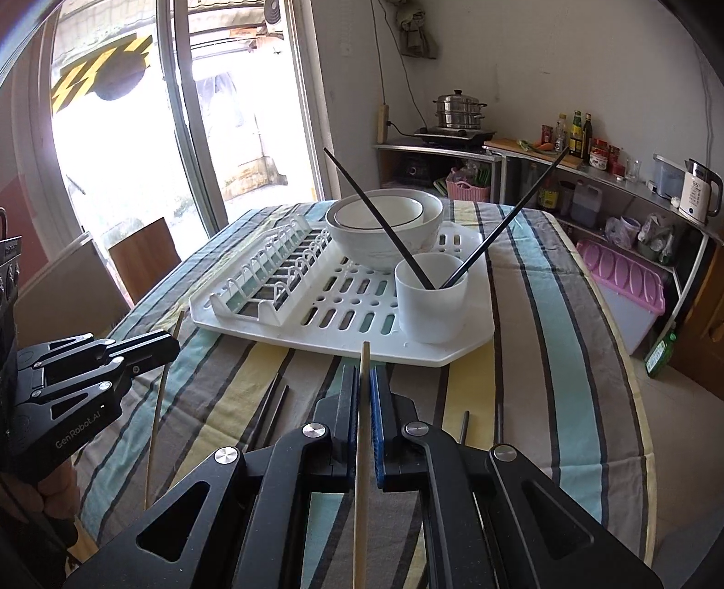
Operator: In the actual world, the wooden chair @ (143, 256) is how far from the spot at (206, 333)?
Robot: 0.937 m
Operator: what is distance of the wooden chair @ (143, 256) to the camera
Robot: 0.906 m
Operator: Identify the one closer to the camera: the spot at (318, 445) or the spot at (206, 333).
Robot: the spot at (318, 445)
